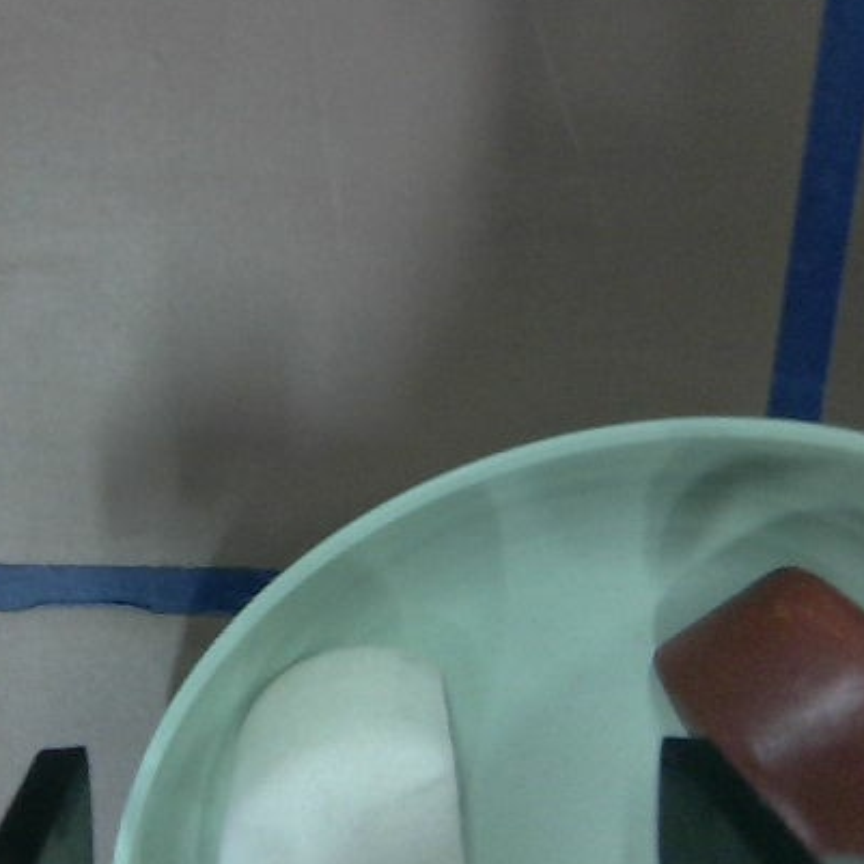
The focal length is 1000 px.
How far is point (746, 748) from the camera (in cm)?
16.3
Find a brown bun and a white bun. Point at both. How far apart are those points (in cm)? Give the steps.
Brown bun: at (813, 707), depth ≈ 16.1 cm
White bun: at (339, 804), depth ≈ 15.7 cm
Gap in the image plane ≈ 7.8 cm
Depth gap = 16.1 - 15.7 = 0.4 cm
Straight-line distance = √(gap in the image plane² + depth gap²) = √(7.8² + 0.4²) = 7.8 cm
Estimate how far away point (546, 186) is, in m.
0.172
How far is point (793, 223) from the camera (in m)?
0.173
